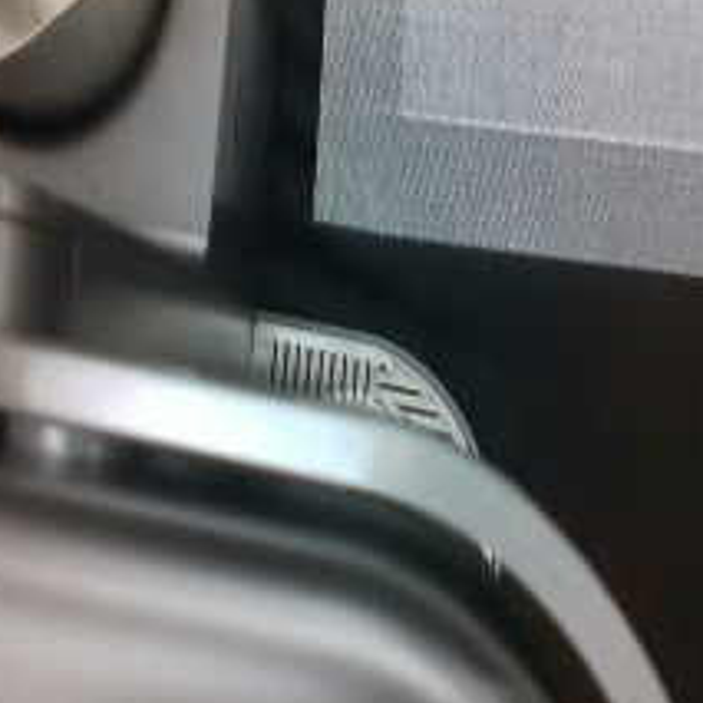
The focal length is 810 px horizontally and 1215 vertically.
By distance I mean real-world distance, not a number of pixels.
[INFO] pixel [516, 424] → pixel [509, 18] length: 5.4 inches
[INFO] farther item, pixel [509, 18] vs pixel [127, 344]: pixel [509, 18]
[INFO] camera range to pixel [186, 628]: 4.1 inches
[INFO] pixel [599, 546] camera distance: 16.0 inches
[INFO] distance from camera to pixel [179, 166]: 11.1 inches
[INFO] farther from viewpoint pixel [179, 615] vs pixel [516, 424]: pixel [516, 424]
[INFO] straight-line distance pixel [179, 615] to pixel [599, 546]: 13.4 inches
